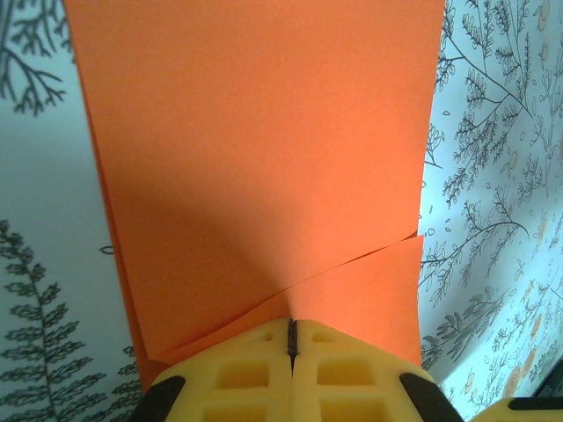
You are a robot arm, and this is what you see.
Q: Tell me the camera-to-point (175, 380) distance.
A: Approx. 2.5 inches
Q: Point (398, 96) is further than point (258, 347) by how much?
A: Approx. 0.9 inches
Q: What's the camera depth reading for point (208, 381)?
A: Approx. 2.5 inches
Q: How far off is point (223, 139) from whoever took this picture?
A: Approx. 2.7 inches
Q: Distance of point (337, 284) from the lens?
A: Approx. 4.0 inches
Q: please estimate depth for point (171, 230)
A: Approx. 2.7 inches
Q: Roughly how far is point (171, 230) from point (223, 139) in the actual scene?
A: Approx. 0.8 inches
